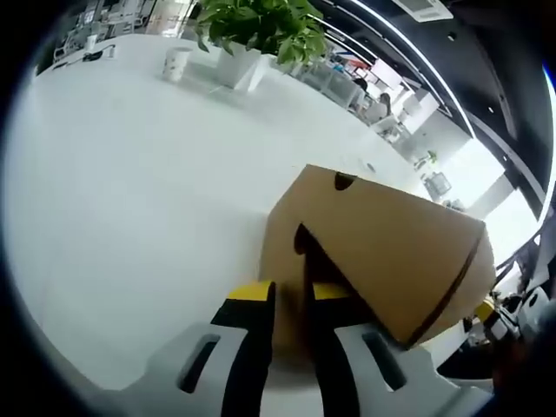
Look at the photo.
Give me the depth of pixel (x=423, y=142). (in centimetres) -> About 437.7 cm.
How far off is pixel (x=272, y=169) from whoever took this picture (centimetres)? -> It's roughly 28.7 cm from the lens.
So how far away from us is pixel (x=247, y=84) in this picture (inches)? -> About 16.3 in.
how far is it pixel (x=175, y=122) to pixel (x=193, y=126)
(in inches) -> Approximately 1.3 in.
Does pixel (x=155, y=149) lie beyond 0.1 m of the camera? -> Yes.
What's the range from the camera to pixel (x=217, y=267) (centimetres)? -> Approximately 16.2 cm.
